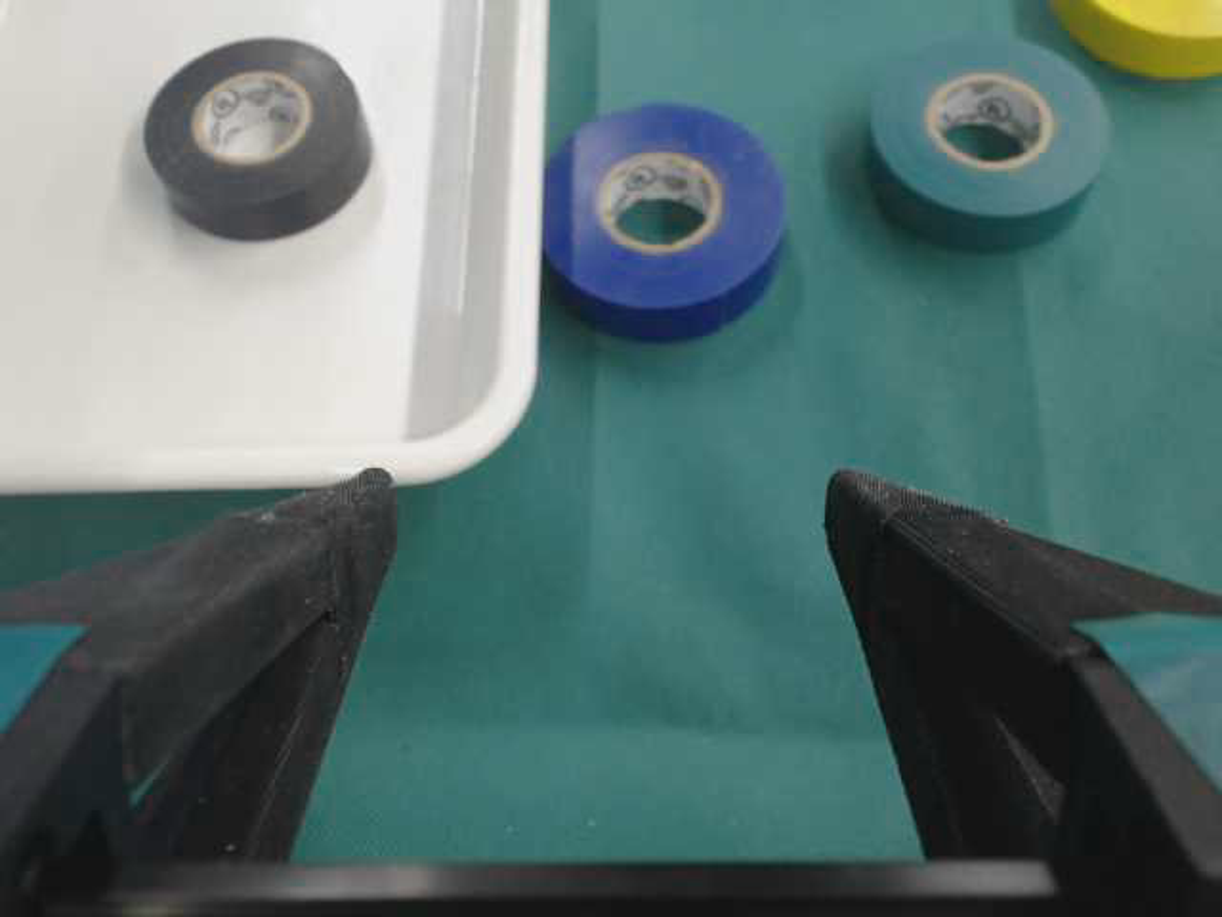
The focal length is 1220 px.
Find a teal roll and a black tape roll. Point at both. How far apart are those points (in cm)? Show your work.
Teal roll: pixel (1007, 190), depth: about 35.3 cm
Black tape roll: pixel (256, 134), depth: about 39.5 cm
Gap across the image: about 23.1 cm
Depth gap = 39.5 - 35.3 = 4.2 cm
Total distance = sqrt(gap across the image^2 + depth gap^2) = sqrt(23.1^2 + 4.2^2) = 23.5 cm
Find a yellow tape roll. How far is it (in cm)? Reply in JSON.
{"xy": [1165, 39], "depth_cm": 37.8}
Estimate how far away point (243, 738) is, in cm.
13.2
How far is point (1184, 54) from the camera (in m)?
0.381
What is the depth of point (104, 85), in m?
0.414
